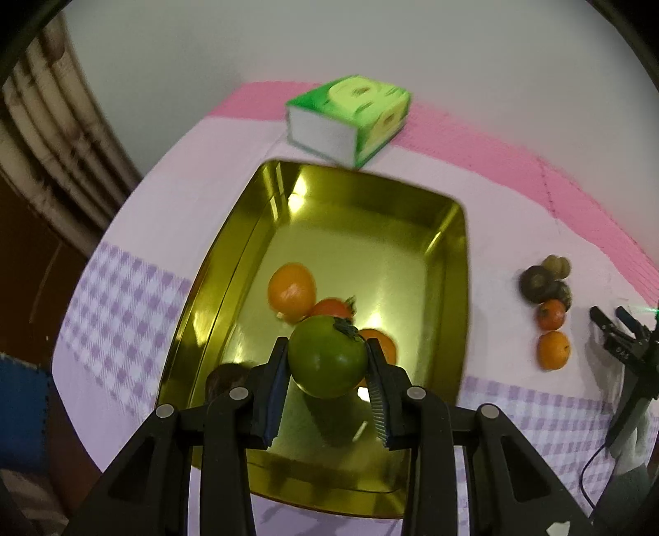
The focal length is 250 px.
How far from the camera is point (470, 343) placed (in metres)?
0.187

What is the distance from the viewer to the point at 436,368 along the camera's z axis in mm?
173

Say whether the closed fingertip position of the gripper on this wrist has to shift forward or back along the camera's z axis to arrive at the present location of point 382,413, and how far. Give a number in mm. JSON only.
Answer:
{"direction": "back", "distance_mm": 56}

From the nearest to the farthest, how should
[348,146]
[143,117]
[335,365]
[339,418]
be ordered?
[335,365] → [339,418] → [348,146] → [143,117]

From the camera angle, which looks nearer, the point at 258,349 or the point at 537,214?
the point at 258,349

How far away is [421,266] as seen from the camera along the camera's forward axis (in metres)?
0.213

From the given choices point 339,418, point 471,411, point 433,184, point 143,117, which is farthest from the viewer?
point 143,117

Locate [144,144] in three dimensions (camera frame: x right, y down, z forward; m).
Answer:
(-0.643, -0.473, 0.619)

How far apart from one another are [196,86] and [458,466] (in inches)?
30.22

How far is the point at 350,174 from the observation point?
0.646ft

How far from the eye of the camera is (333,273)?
20.9cm

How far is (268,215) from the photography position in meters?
0.229

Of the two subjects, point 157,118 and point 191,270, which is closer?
point 191,270

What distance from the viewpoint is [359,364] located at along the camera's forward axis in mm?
100

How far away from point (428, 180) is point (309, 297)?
20.0 cm

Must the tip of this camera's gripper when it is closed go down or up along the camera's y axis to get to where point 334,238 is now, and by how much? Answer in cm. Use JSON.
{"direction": "up", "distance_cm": 7.1}

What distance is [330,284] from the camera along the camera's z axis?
20.6cm

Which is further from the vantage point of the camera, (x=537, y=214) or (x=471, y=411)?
(x=537, y=214)

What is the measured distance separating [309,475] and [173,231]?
25.5 centimetres

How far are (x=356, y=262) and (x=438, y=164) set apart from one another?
0.605ft

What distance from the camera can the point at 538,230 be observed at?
24.0 centimetres

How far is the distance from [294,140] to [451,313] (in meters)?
0.257

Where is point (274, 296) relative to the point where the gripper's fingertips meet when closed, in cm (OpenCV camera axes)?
(-3.7, -2.4, 4.2)

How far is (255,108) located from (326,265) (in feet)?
1.013

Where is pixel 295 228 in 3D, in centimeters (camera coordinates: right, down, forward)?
(-3.0, -4.7, 22.6)

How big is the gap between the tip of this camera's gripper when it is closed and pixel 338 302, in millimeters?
47

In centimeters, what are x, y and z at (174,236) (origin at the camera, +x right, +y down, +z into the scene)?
(-15.7, -4.4, 22.3)
